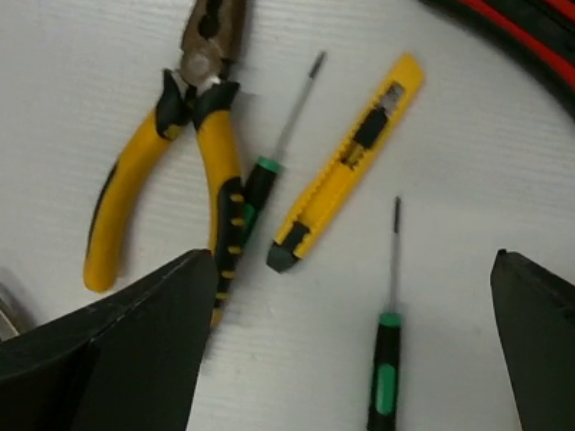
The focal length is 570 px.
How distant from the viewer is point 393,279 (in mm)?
234

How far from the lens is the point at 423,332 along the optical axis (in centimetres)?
23.6

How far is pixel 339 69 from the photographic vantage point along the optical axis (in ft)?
0.740

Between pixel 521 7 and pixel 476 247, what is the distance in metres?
0.095

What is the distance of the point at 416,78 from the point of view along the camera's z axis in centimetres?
21.7

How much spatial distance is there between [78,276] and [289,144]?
110 mm

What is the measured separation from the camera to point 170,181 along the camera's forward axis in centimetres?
24.5

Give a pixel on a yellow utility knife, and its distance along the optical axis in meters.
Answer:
(344, 165), 0.228 meters

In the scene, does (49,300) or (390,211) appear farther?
(49,300)

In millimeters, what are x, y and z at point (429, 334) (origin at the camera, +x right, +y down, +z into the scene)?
(60, 50, 235)

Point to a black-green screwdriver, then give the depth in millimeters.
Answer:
(383, 404), 231 millimeters

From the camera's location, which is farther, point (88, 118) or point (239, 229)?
point (88, 118)

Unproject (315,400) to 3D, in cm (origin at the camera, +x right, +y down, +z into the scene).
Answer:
(1.3, 7.9, 24.8)

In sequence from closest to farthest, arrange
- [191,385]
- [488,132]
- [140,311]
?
[140,311]
[191,385]
[488,132]

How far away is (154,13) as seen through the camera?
23.6cm

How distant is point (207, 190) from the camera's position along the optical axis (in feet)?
0.796

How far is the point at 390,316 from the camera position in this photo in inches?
9.05

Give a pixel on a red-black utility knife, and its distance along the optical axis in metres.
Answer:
(535, 20), 0.197 metres

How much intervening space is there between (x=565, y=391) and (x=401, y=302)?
0.467 ft
